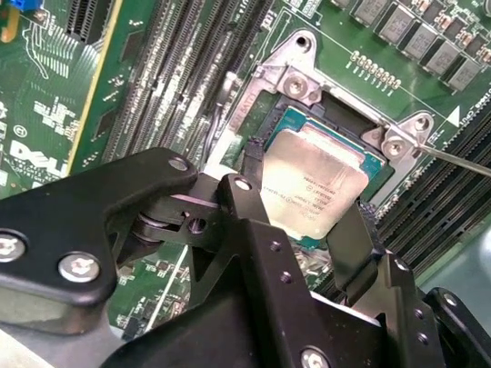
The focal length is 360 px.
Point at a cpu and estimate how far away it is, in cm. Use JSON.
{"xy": [315, 174], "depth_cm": 14.3}
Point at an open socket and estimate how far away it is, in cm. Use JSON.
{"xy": [290, 86], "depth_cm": 13.0}
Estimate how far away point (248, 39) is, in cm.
12.5
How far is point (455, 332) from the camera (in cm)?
10.4
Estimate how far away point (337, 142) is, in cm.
14.3
